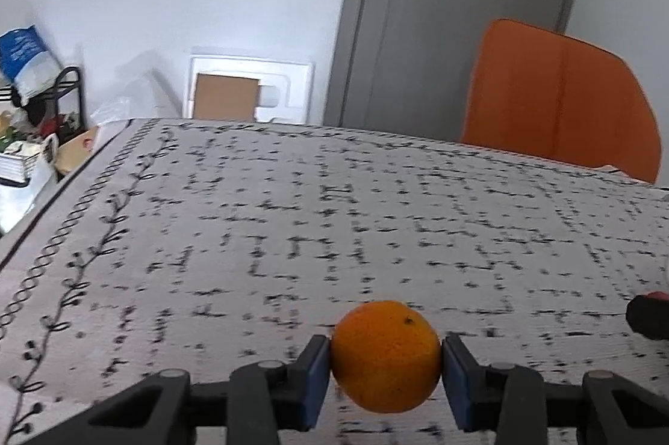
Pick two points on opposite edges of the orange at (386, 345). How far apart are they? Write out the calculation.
True size ~ 3.7 cm
Opposite edges: (386, 301), (386, 413)
Apparent size = 413 - 301 = 112 px
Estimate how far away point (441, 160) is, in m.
0.46
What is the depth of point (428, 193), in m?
0.39
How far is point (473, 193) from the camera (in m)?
0.40
